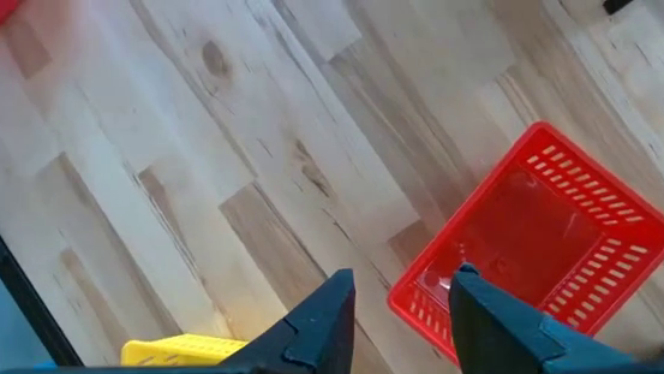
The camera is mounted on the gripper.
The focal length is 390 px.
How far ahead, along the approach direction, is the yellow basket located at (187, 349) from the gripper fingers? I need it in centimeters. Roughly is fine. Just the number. 13
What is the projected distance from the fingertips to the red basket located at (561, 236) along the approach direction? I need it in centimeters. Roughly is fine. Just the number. 18
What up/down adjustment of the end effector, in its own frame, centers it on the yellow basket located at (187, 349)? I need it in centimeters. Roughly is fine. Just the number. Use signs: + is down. 13
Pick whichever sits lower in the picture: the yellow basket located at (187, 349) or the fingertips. the yellow basket located at (187, 349)
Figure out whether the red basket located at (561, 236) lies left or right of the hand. right
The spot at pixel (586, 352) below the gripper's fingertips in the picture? yes
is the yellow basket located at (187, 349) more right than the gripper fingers no
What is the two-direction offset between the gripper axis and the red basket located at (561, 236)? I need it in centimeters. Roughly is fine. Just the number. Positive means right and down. (14, 6)
